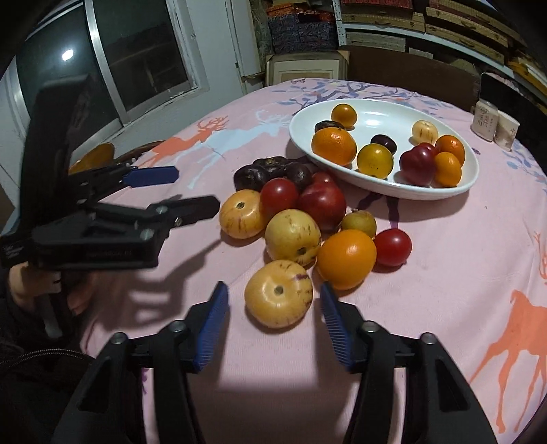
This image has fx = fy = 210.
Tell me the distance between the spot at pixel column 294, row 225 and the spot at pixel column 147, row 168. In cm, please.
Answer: 15.2 centimetres
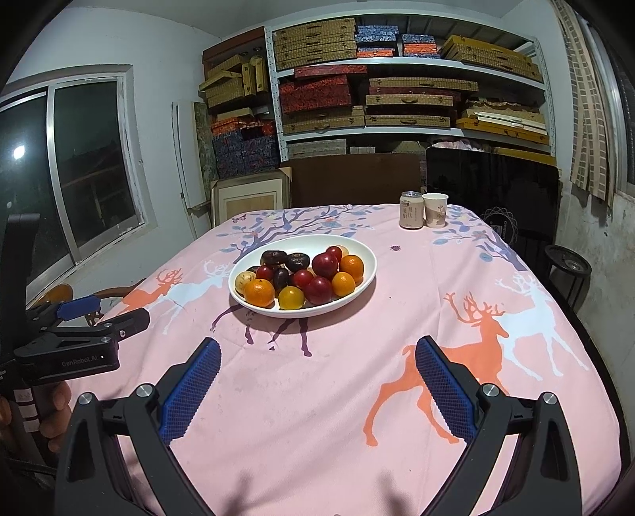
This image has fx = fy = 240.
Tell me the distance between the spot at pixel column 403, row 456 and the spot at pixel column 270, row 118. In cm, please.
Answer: 233.6 centimetres
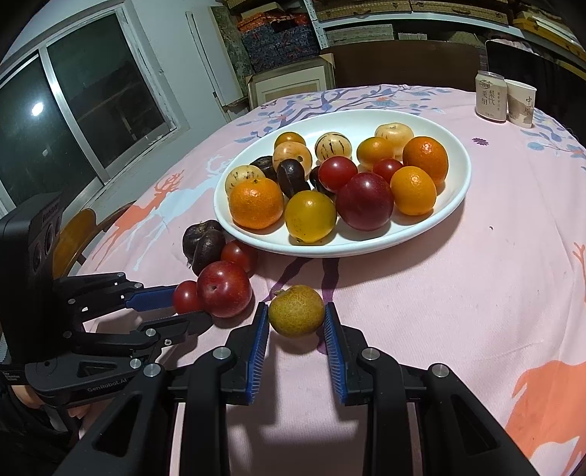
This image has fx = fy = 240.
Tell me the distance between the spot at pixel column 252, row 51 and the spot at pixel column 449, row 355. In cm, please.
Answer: 191.2 centimetres
